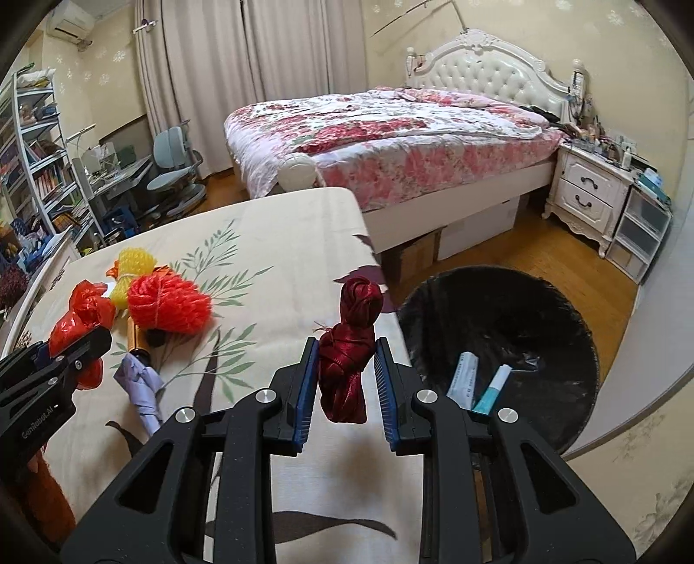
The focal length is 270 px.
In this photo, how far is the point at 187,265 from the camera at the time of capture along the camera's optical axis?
11.67 inches

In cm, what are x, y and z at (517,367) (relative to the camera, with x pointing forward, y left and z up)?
(32.2, -24.9, -12.8)

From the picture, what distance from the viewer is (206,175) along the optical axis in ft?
8.090

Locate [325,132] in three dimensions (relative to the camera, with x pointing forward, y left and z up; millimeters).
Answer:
(686, 66, 426)

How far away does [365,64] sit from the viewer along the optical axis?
2.453 metres

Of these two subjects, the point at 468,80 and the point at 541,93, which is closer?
the point at 541,93

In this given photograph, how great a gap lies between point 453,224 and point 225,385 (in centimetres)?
111.2

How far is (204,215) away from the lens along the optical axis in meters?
0.399

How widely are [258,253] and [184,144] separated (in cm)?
238.3

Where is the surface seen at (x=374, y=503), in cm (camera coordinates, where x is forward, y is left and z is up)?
(11.6, -1.5, -13.1)

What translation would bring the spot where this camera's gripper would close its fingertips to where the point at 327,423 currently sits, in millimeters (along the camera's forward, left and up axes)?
(28, 14, -57)

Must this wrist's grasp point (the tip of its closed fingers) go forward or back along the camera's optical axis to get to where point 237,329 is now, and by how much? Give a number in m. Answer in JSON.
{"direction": "forward", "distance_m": 0.088}

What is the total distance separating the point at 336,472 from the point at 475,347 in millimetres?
304

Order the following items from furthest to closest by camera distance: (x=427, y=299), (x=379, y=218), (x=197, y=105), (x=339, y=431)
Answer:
(x=197, y=105) > (x=379, y=218) > (x=427, y=299) > (x=339, y=431)

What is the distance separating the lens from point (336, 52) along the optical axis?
2.226m

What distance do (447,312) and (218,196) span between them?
2372 millimetres

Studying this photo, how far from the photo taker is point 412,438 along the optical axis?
0.063m

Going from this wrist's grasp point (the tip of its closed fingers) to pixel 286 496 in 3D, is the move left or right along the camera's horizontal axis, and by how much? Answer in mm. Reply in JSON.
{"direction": "left", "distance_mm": 38}

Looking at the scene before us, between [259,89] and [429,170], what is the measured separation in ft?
7.973

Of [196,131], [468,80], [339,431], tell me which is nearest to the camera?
[339,431]

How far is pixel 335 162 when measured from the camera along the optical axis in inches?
24.99

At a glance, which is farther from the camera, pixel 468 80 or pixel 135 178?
pixel 468 80

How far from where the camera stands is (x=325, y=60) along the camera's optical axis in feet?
7.339

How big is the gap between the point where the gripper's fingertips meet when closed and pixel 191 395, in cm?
14.0

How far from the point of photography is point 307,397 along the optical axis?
83 millimetres

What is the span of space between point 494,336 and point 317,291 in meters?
0.293

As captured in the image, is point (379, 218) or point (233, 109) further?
point (233, 109)
